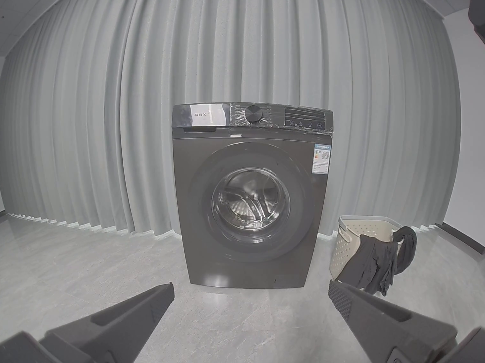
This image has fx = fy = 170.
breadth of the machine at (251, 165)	58.8 centimetres.
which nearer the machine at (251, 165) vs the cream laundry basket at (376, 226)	The machine.
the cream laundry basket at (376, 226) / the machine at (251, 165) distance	87.7 centimetres.
